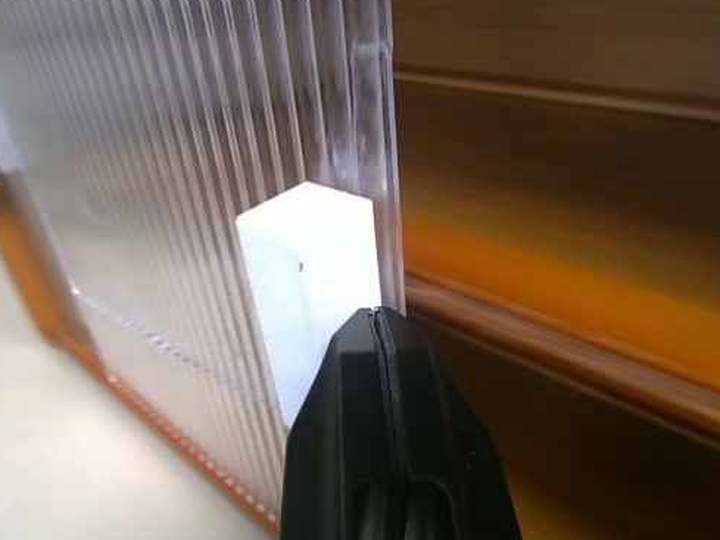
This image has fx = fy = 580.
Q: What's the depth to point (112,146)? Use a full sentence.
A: The depth of point (112,146) is 162 mm.
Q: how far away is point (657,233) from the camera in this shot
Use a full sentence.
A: The camera is separated from point (657,233) by 105 mm.
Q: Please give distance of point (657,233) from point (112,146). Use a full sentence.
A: The vector from point (657,233) to point (112,146) has a length of 138 mm.
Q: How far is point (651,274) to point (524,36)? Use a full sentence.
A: The estimated distance from point (524,36) to point (651,274) is 49 mm.
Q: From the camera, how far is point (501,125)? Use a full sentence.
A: The depth of point (501,125) is 112 mm.
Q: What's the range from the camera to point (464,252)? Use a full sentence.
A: The estimated depth of point (464,252) from the camera is 121 mm.
